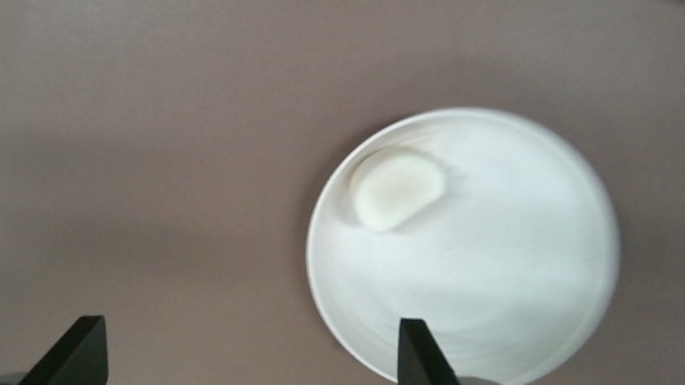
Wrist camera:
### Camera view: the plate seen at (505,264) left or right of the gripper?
right

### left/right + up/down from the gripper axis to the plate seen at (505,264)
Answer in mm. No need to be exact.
right by 169, then down by 29

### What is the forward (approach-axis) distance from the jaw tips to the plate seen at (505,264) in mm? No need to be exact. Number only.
189

